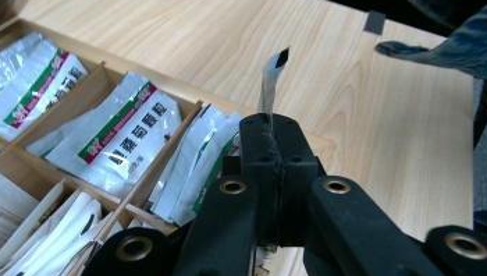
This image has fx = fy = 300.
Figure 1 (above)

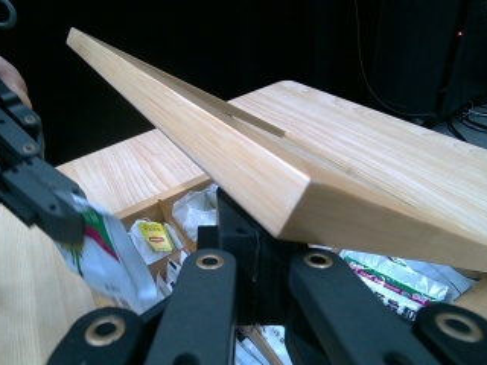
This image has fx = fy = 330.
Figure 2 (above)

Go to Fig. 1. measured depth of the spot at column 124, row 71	18.8 centimeters
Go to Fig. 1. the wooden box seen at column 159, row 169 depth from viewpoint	15.6 centimeters
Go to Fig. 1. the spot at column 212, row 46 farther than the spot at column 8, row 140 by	16.4 centimeters
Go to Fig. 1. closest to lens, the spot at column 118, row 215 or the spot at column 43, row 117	the spot at column 118, row 215
